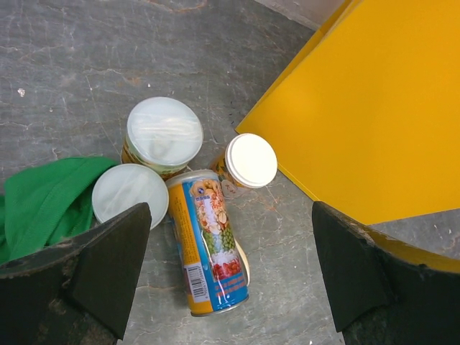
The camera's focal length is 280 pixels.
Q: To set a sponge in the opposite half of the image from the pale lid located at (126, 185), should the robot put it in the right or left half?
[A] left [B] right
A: B
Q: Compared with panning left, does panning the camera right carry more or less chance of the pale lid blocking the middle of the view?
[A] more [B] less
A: B
